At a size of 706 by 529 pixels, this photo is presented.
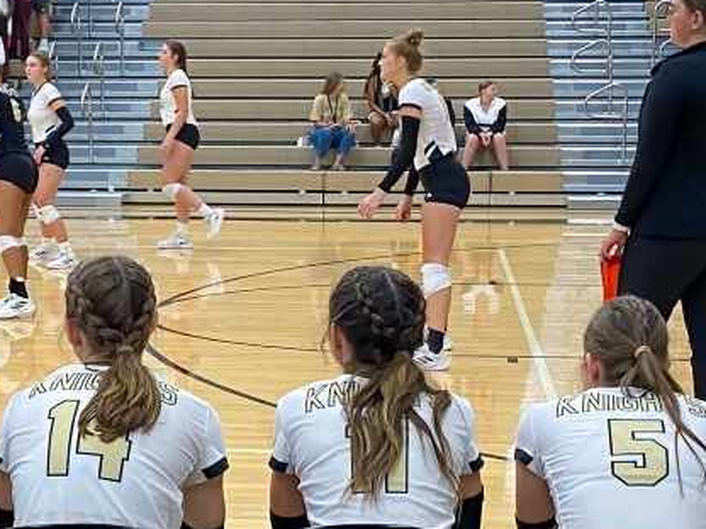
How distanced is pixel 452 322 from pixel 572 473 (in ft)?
20.2

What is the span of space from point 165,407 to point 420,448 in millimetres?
486

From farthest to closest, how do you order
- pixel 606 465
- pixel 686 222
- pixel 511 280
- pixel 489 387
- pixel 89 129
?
pixel 89 129 > pixel 511 280 > pixel 489 387 > pixel 686 222 > pixel 606 465

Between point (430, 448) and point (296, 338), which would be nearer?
point (430, 448)

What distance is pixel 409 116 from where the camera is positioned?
726 centimetres

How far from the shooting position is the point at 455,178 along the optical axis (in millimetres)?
7503

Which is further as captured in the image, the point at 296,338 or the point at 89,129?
the point at 89,129

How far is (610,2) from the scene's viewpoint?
18628 millimetres

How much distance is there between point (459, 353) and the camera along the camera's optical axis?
7.99 metres

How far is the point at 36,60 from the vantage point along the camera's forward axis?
9.66 metres

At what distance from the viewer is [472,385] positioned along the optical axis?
23.7ft

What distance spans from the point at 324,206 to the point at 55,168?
5.61m

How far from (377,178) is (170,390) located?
13.0 m

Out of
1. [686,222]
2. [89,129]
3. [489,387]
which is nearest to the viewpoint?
[686,222]

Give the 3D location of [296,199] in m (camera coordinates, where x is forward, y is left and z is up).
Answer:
(15.69, 0.60, 0.68)

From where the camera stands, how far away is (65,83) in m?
18.3

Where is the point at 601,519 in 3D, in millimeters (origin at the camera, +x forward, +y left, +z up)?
(2679, -444, -457)

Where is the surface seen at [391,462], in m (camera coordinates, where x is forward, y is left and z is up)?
(2.76, -0.07, -0.37)

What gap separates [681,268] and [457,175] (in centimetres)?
253

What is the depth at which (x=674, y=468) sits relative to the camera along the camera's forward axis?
271cm

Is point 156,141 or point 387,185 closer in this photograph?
point 387,185

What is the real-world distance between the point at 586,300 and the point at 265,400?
3544 millimetres

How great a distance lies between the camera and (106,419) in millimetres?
2723
